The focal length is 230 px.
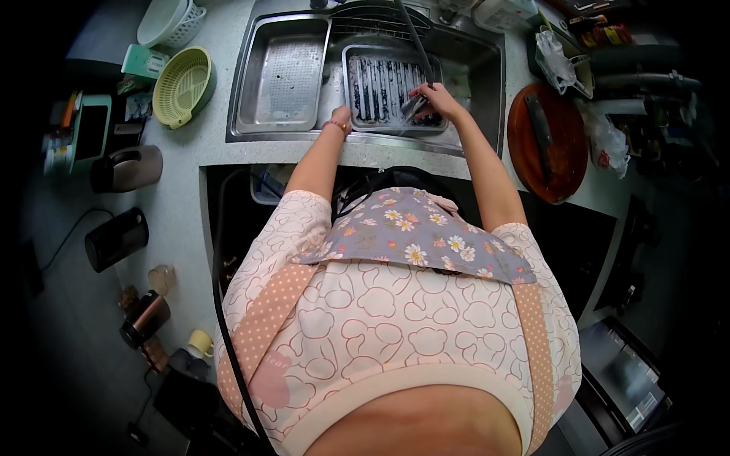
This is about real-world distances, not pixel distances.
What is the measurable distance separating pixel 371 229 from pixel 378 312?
0.076 m

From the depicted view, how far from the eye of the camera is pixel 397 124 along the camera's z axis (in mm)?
675

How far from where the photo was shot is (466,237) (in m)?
0.227

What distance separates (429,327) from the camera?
0.177 metres

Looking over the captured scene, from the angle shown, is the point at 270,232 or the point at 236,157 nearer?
the point at 270,232

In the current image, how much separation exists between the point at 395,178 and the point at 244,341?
17.88 inches

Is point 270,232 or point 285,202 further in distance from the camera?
point 285,202

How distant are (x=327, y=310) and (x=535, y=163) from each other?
2.292 feet

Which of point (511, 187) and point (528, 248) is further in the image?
point (511, 187)

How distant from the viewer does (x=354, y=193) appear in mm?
458

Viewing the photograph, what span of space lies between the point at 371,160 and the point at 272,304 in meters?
0.474

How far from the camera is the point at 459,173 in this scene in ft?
1.940

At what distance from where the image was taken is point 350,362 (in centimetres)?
15.1

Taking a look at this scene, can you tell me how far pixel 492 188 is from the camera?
35.5cm

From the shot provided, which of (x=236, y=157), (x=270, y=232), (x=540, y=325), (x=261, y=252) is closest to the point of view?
(x=540, y=325)

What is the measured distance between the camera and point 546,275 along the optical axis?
249 millimetres

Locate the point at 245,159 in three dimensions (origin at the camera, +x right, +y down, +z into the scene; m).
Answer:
(-0.340, -0.196, 0.515)

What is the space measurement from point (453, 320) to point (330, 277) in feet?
0.361

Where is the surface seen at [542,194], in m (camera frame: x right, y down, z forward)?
(0.539, -0.130, 0.611)

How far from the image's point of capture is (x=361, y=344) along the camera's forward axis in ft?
0.529

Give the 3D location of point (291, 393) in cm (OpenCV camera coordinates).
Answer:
(-6.0, 11.1, 12.8)

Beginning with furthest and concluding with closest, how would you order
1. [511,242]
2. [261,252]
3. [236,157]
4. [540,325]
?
1. [236,157]
2. [511,242]
3. [261,252]
4. [540,325]

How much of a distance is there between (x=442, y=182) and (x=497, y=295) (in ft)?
1.274
